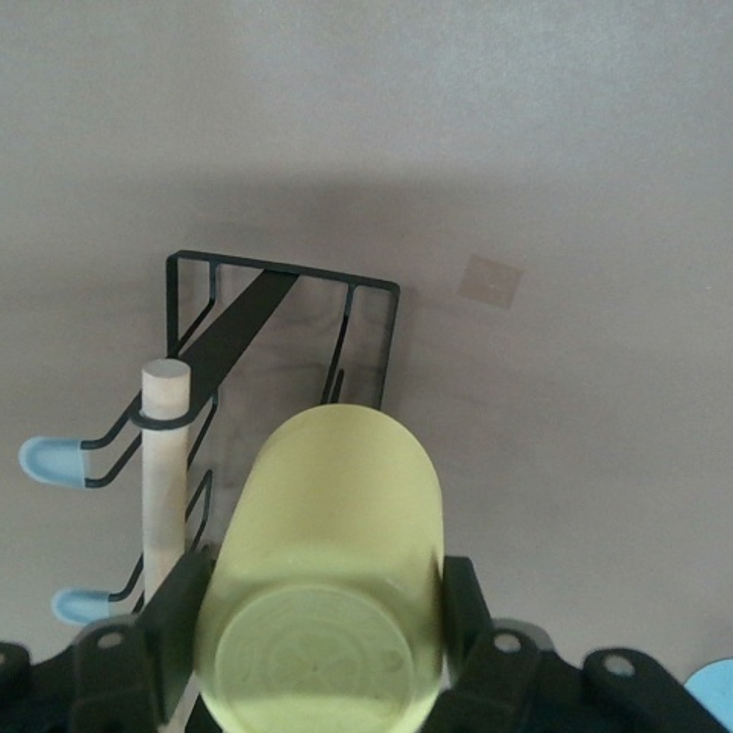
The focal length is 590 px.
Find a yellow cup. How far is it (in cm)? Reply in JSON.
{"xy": [329, 573], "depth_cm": 12.9}
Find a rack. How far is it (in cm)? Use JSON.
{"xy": [240, 322], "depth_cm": 24.5}
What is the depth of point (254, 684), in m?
0.130
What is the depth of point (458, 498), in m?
0.383
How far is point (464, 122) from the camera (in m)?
0.294
